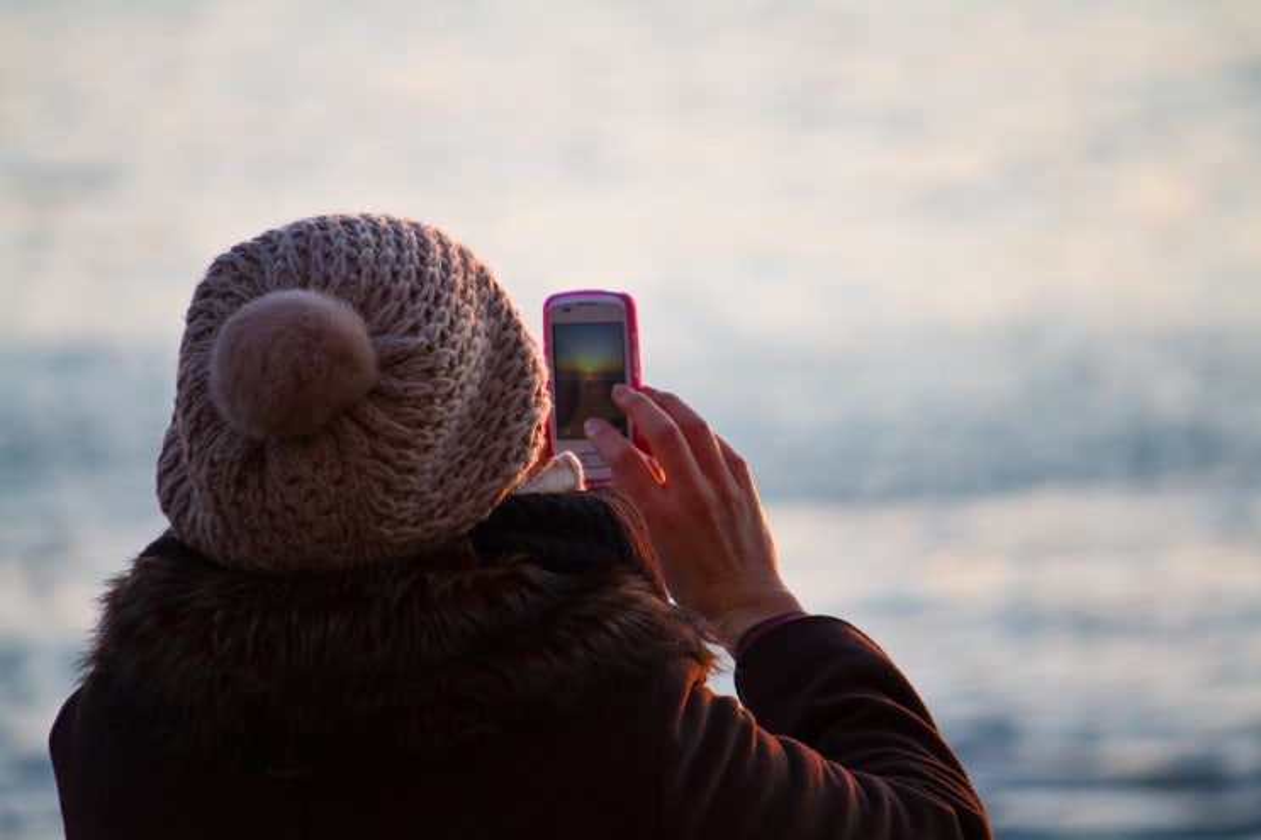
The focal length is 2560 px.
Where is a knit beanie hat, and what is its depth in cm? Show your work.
Pixel: (348, 396)
Opposite edges: (158, 498), (515, 311)
Span in the image = √((515 - 158)² + (498 - 311)²) = 403 px
True span ≈ 20.5 cm
Distance = focal length × true span / span in the image = 2560 × 20.5 / 403 = 130.2 cm
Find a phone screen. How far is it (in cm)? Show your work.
Pixel: (588, 375)
Opposite edges: (579, 438), (593, 323)
Span in the image = √((593 - 579)² + (438 - 323)²) = 116 px
True span ≈ 7.8 cm
Distance = focal length × true span / span in the image = 2560 × 7.8 / 116 = 172.1 cm
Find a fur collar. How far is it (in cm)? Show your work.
Pixel: (391, 640)
Opposite edges: (85, 686), (691, 620)
Span in the image = √((691 - 85)² + (686 - 620)²) = 610 px
True span ≈ 31.1 cm
Distance = focal length × true span / span in the image = 2560 × 31.1 / 610 = 130.5 cm
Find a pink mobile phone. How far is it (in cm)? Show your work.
Pixel: (589, 369)
Opposite edges: (588, 484), (593, 291)
Span in the image = √((593 - 588)² + (484 - 291)²) = 193 px
True span ≈ 13.1 cm
Distance = focal length × true span / span in the image = 2560 × 13.1 / 193 = 173.8 cm
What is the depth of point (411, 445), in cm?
128.9
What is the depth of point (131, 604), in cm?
133.9
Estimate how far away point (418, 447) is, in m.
1.289
